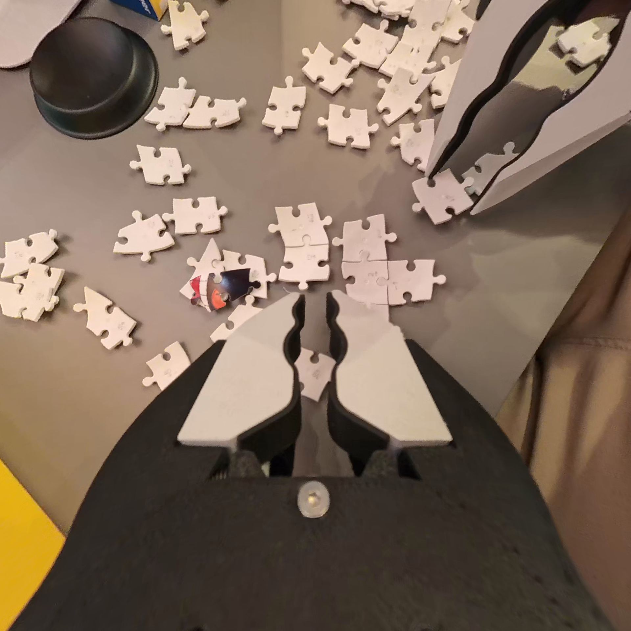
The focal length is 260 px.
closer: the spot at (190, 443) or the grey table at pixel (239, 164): the spot at (190, 443)
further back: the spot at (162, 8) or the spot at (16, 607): the spot at (162, 8)
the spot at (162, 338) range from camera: 16.9cm
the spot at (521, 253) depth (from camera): 16.6cm
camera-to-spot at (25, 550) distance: 13.9cm
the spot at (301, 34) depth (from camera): 19.1cm
